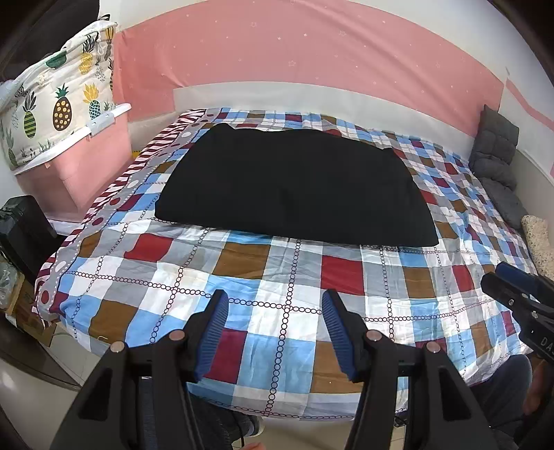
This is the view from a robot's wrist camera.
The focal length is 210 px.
Q1. Does the photo show a black garment? (yes/no)
A1. yes

Q2. What's the z-distance of pixel <190, 273> from the camera in cm? Tell me briefly.
A2. Estimated at 28.8 cm.

Q3. Point to a checked bedspread, then give the depth in cm. It may not be in the frame, in which case answer 'N/A'.
A3. <277, 277>, 30.6 cm

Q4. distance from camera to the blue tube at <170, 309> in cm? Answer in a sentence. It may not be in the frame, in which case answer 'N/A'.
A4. N/A

